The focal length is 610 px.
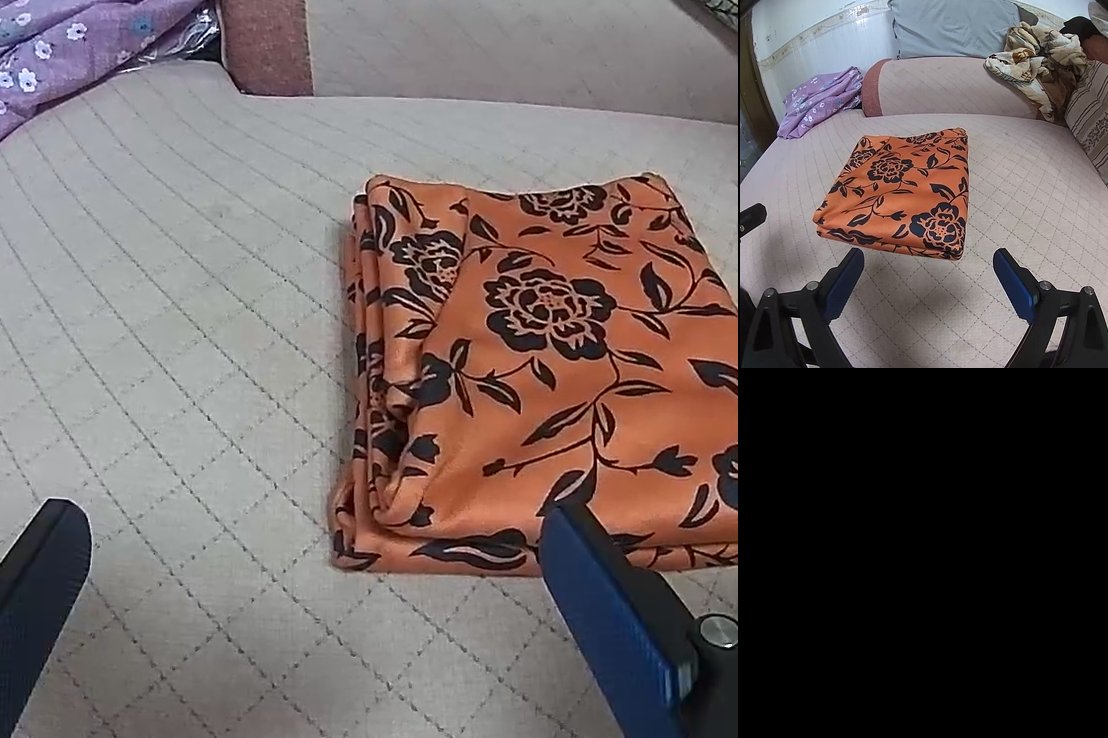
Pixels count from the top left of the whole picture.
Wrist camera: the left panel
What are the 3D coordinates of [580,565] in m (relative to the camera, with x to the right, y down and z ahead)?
(0.038, 0.034, 0.098)

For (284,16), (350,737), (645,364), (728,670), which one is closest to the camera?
(728,670)

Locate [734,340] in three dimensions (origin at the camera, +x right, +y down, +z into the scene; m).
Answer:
(0.212, -0.014, 0.304)

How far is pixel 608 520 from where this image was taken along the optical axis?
23.8cm

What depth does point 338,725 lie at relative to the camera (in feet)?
0.701

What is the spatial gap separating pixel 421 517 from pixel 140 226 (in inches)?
12.57

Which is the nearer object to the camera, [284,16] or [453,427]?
[453,427]

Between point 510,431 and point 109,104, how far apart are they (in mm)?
533

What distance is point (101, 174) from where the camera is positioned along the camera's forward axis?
0.478m

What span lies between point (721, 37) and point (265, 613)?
76.1 cm

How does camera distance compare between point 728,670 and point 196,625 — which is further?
point 196,625

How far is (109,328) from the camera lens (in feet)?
1.165

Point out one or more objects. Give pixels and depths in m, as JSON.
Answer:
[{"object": "purple floral cloth", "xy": [28, 27], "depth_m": 0.500}]

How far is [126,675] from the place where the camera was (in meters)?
0.220

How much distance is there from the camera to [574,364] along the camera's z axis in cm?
29.8

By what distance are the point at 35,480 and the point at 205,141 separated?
1.196 ft

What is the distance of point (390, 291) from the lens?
317 mm

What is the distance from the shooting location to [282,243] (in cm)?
41.8
